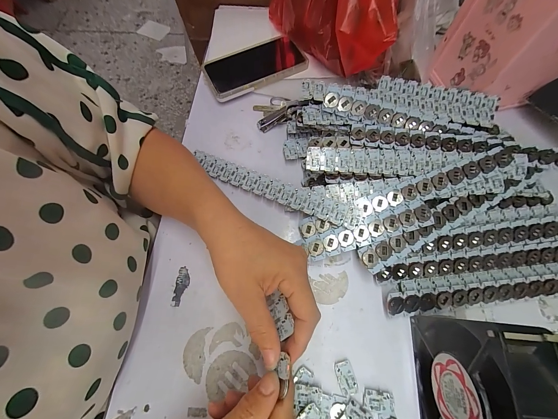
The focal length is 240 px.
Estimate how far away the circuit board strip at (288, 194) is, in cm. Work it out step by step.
Edges: (198, 161), (362, 218)
Physical size ≈ 23.0 cm
Size in the image = √((362 - 198)² + (218 - 161)²) = 174 px
Distance = focal length × physical size / size in the image = 240 × 23.0 / 174 = 31.7 cm
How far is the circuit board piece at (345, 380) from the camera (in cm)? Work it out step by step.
Edges: (340, 361), (352, 396)
Physical size ≈ 3.9 cm
Size in the image = √((352 - 340)² + (396 - 361)²) = 37 px
Distance = focal length × physical size / size in the image = 240 × 3.9 / 37 = 25.3 cm
